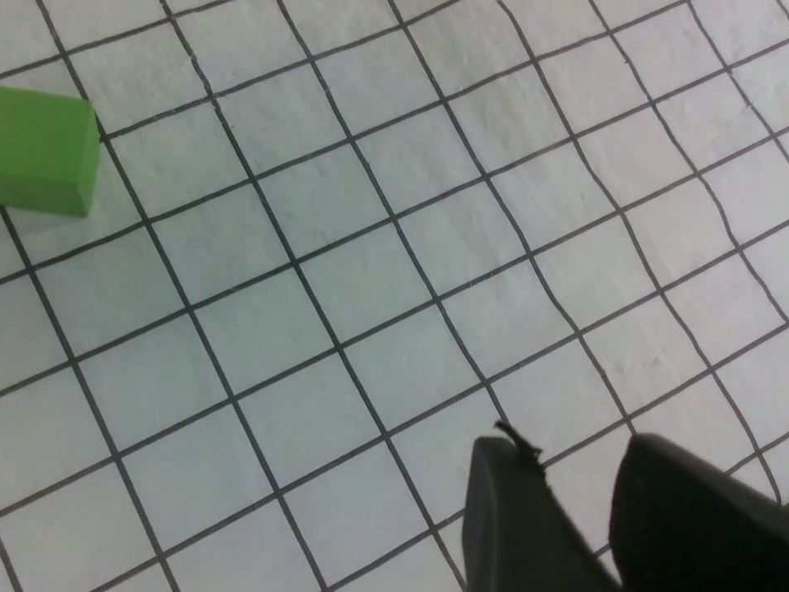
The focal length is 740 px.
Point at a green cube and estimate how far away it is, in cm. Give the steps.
Pixel: (39, 154)
Endpoints: (30, 208), (48, 94)
Apparent span = √((48 - 30)² + (208 - 94)²) = 115 px
Real span ≈ 4.4 cm
Depth = focal length × real span / apparent span = 740 × 4.4 / 115 = 28.3 cm
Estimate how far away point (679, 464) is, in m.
0.10
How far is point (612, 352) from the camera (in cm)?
32.8
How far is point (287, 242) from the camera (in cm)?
31.4
